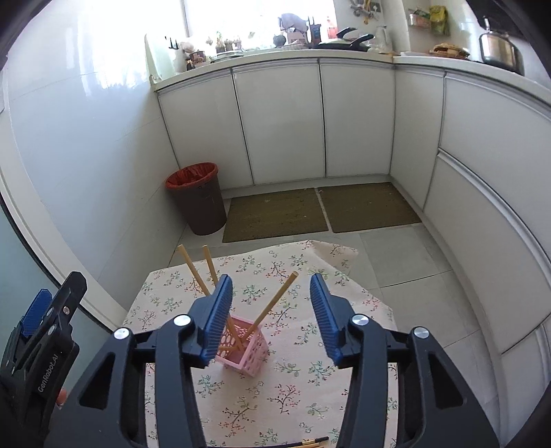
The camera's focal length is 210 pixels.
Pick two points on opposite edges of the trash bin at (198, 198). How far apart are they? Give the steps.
Real span ≈ 23.5 cm
Edges: (174, 204), (222, 195)
Span in pixels = sqrt((222 - 174)^2 + (204 - 195)^2) = 49 px
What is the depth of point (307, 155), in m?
1.06
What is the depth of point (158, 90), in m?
0.79
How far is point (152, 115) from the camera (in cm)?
79.5
